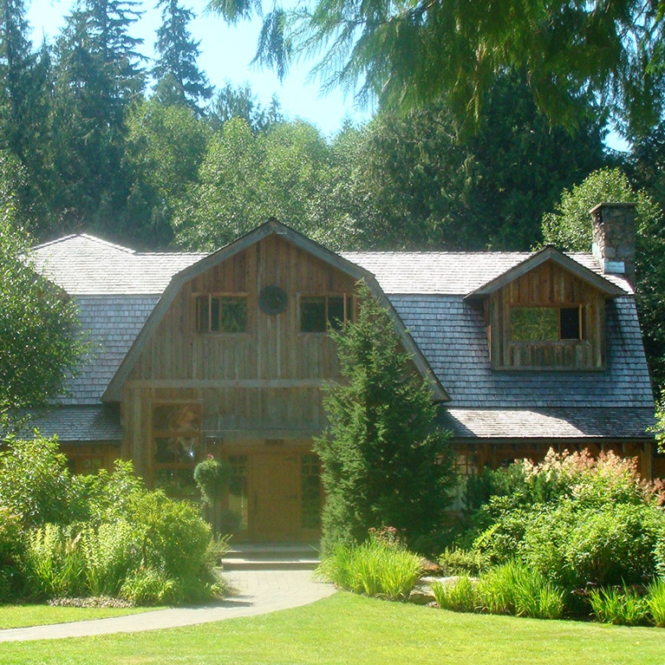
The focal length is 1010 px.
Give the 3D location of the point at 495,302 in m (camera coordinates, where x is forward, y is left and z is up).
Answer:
(23.19, -3.75, 0.70)

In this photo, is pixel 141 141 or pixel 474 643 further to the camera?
pixel 141 141

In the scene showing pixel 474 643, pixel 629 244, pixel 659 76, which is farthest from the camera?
pixel 629 244

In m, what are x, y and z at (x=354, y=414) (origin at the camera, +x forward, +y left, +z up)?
(16.66, -0.36, -1.36)

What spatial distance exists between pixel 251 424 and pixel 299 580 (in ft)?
16.8

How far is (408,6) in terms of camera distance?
7.75m

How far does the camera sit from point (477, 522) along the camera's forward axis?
15094 millimetres

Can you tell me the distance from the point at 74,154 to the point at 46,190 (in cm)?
262

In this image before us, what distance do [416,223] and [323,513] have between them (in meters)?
24.1

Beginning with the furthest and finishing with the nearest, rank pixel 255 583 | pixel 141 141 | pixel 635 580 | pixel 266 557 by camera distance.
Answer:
pixel 141 141
pixel 266 557
pixel 255 583
pixel 635 580

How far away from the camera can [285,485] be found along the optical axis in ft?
73.4

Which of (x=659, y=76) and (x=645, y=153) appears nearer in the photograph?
(x=659, y=76)

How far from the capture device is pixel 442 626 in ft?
37.4

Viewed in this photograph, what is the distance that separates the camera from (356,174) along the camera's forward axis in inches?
1668

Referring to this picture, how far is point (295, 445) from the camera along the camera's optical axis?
72.1 feet

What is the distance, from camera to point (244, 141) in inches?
1921

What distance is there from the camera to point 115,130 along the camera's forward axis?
44562mm

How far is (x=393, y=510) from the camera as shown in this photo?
16.2 meters

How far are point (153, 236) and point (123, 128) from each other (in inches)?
209

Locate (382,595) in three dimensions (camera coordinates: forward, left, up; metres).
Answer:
(13.77, -0.69, -3.59)

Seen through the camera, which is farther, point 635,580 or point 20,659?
point 635,580

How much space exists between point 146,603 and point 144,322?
33.9 ft

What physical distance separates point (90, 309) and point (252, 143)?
93.0 ft
